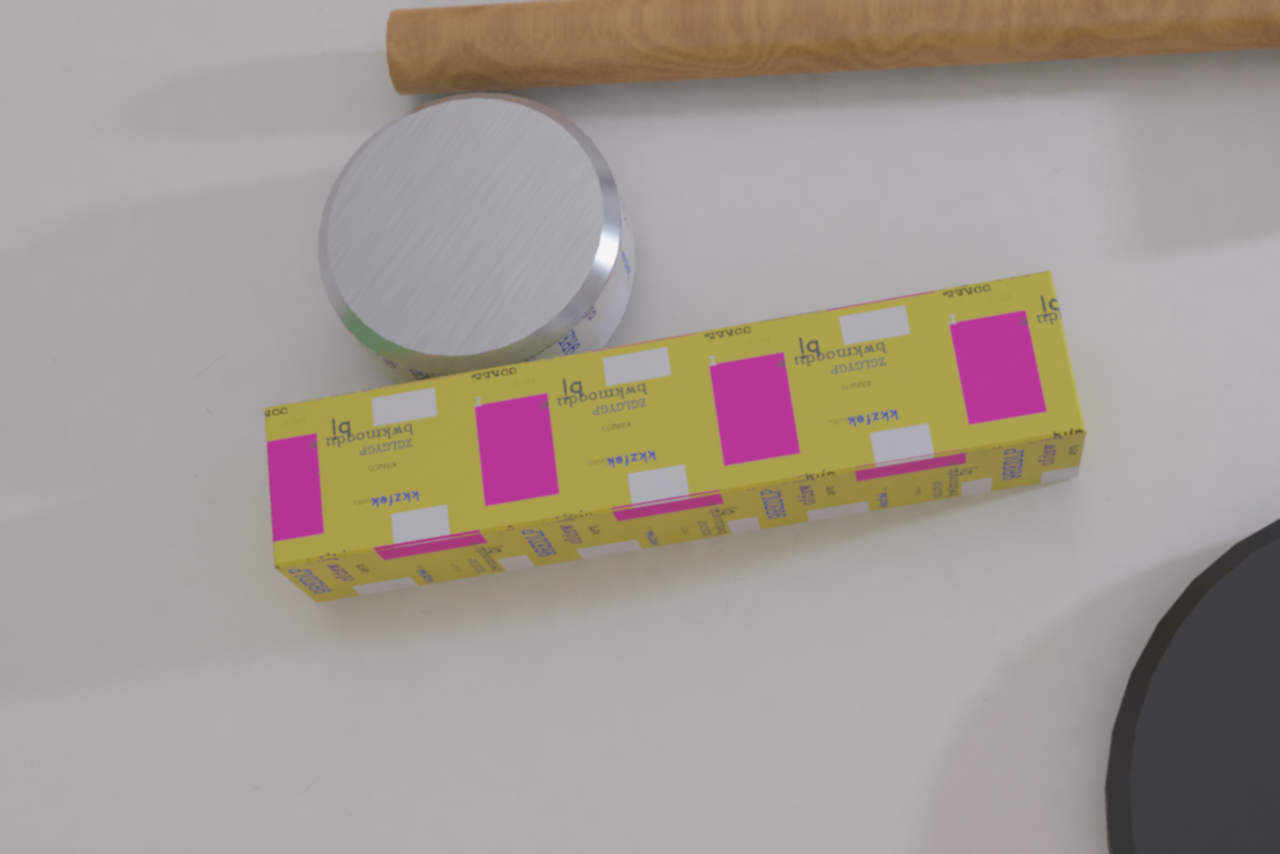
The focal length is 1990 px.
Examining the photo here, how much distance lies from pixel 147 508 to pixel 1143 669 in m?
0.277

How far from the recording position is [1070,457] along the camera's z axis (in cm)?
51.3

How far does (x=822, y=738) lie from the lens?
0.517 metres

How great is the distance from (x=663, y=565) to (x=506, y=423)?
0.060 metres

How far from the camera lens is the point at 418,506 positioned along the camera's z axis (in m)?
0.514

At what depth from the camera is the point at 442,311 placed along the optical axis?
1.755 feet

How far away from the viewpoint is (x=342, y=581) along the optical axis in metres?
0.534

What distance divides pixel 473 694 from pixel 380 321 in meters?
0.103

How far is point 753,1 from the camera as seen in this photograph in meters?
0.563

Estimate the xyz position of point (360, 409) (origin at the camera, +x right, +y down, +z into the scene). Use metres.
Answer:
(-0.074, -0.005, 0.526)

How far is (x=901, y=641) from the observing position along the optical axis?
1.715 ft

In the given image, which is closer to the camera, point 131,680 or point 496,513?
point 496,513

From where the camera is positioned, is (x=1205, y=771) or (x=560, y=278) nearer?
(x=1205, y=771)

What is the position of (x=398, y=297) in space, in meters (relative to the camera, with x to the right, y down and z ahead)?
(-0.065, -0.035, 0.538)

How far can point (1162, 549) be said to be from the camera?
521 mm

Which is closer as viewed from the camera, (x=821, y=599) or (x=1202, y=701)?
(x=1202, y=701)

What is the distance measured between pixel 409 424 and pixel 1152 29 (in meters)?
0.230

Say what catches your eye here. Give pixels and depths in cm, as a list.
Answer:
- can [476,239]: 54.1 cm
